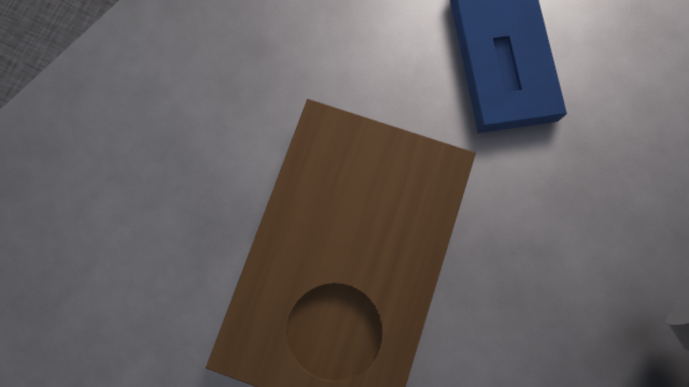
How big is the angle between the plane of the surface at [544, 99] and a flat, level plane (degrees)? 0
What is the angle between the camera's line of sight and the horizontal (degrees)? 78
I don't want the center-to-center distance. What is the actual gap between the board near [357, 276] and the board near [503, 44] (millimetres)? 16
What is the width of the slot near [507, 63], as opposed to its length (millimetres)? 9
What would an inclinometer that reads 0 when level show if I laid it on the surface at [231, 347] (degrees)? 0
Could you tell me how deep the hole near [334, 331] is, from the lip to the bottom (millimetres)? 7
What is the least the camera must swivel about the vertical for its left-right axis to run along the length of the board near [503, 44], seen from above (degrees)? 82
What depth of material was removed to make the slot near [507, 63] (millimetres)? 3
